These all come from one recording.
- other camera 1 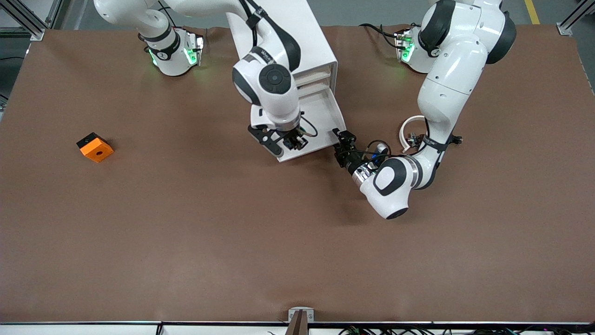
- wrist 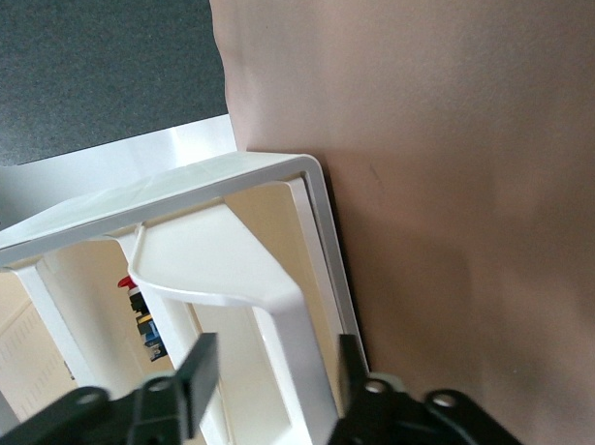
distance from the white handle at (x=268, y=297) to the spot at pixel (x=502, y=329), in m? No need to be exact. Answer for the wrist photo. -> 0.10 m
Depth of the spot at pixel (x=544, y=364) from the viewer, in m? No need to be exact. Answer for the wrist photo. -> 0.14 m
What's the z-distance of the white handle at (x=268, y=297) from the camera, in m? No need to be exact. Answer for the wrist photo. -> 0.12 m
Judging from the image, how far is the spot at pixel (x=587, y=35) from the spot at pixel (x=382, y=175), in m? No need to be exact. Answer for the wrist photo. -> 0.13 m
